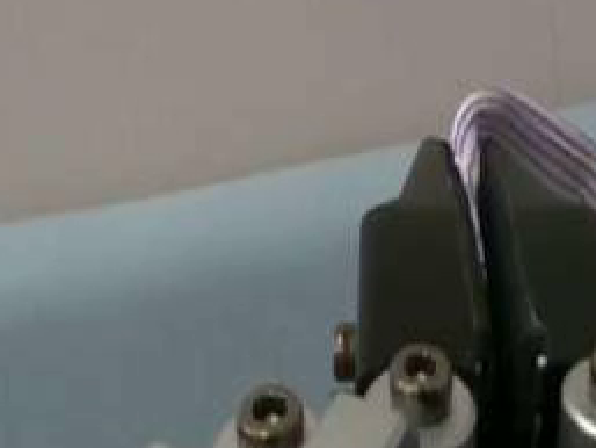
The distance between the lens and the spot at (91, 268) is 640 mm.
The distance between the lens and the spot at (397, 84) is 673 mm.
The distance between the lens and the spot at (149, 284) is 631 mm.
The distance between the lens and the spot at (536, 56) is 656 mm.
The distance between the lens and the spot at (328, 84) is 679 mm.
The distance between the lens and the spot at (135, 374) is 650 mm.
